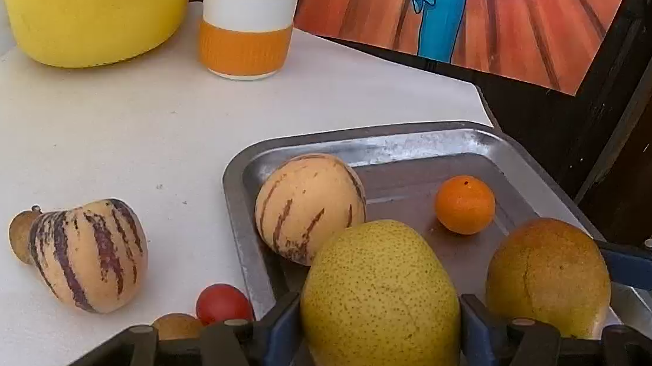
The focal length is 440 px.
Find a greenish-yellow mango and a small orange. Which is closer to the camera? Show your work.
Greenish-yellow mango: at (381, 319), depth: about 11.7 cm
Small orange: at (464, 205), depth: about 23.0 cm
Depths: 11.7 < 23.0
Closer to the camera: greenish-yellow mango
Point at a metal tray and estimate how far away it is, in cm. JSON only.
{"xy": [376, 141], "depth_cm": 27.7}
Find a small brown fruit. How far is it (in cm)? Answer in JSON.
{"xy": [21, 233], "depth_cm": 14.7}
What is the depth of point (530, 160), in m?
0.289
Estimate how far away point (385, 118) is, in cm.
34.1
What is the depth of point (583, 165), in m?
0.915
